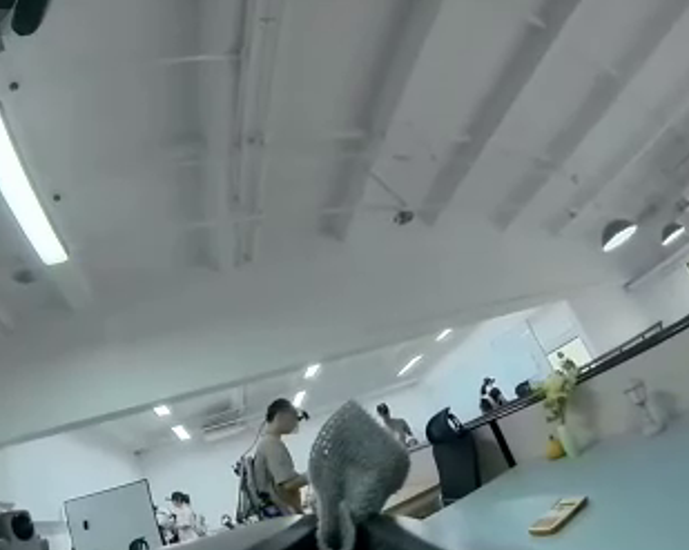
**Nearer to camera: pixel <636, 283>, or the calculator @ <558, 517>?**
The calculator @ <558, 517>

**How far off is pixel <177, 462> from whoever took this picture? A rough figure will do. Spell it out.**
Sixteen feet

**Depth-wise, which is further back, pixel <447, 272> or the grey cloth @ <353, 455>?**
Pixel <447, 272>

**What's the front-to-back distance from pixel <440, 419> to pixel <190, 172>, relative to the camera? A rough figure will do. Spell it out.**
Three feet

**Could you estimate how far pixel <395, 326> is from the camera? A rough figure will do. Spell it out.**
Twelve feet

**What's the distance from my viewpoint to pixel <92, 295>? A rough figure will do. Spell it out.**
Nine feet

**Say how far the calculator @ <558, 517> is from pixel <177, 462>. A rough figure will do. Spell it out.**
Twenty feet

